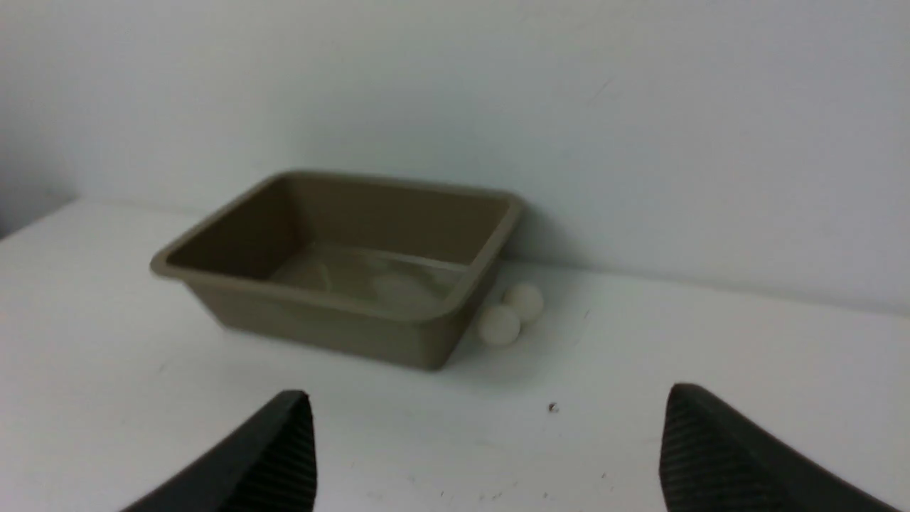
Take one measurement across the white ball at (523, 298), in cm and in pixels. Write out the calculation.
True span ≈ 3.8 cm
Endpoints: (511, 286), (539, 315)
Span in the image = √((539 - 511)² + (315 - 286)²) = 40 px
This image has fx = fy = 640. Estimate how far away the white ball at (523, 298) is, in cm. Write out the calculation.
Distance = focal length × true span / span in the image = 640 × 3.8 / 40 = 60.8 cm
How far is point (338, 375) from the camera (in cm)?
58.5
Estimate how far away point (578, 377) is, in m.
0.55
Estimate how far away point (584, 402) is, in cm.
52.5
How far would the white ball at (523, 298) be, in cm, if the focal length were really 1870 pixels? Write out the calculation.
Distance = focal length × true span / span in the image = 1870 × 3.8 / 40 = 177.7 cm
